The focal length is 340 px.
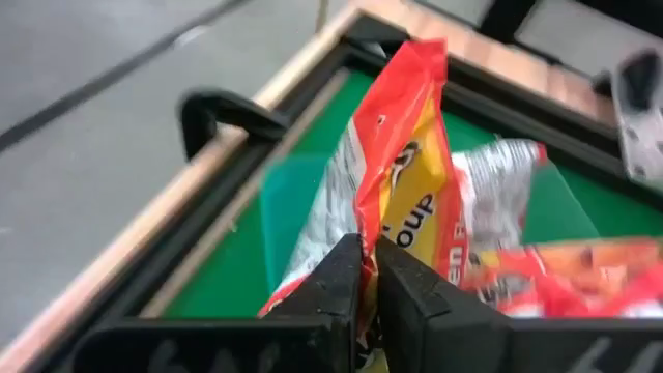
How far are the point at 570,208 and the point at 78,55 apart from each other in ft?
5.88

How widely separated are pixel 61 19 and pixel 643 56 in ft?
6.67

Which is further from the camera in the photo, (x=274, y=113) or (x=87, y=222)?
(x=87, y=222)

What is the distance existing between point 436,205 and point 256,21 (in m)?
1.94

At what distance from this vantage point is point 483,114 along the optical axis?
31.4 cm

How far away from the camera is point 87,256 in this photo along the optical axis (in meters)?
0.97

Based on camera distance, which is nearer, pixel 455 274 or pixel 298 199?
pixel 455 274

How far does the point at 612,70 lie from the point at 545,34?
219.4 centimetres

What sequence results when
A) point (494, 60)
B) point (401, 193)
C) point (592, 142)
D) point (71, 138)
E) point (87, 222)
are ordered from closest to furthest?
1. point (401, 193)
2. point (592, 142)
3. point (494, 60)
4. point (87, 222)
5. point (71, 138)

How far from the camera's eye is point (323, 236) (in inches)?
4.58

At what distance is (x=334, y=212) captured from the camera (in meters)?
0.12

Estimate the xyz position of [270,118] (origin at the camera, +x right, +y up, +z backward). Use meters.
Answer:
(-0.045, 0.051, -0.240)

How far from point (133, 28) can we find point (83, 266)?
1173mm

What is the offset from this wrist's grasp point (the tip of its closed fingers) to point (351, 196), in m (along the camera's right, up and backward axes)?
(-0.004, 0.017, -0.003)

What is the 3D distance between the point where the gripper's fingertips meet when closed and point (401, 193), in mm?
22

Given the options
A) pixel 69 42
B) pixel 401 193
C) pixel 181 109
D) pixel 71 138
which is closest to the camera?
pixel 401 193

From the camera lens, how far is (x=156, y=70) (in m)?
1.44

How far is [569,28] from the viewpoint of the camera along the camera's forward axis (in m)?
2.24

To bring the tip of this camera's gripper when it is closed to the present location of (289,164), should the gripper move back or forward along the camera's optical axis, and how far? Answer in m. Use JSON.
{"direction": "forward", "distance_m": 0.077}

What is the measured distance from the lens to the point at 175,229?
19.7cm

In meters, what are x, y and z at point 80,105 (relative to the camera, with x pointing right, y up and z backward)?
(-0.964, 0.320, -1.259)

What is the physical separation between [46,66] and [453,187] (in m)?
1.78

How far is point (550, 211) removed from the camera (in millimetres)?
273

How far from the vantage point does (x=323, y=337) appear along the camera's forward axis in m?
0.04

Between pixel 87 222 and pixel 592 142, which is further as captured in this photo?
pixel 87 222

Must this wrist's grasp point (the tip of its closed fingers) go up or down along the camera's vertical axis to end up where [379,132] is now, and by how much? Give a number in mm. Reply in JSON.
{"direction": "up", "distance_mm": 39}

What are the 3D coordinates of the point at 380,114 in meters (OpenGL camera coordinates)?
(0.017, 0.027, -0.121)
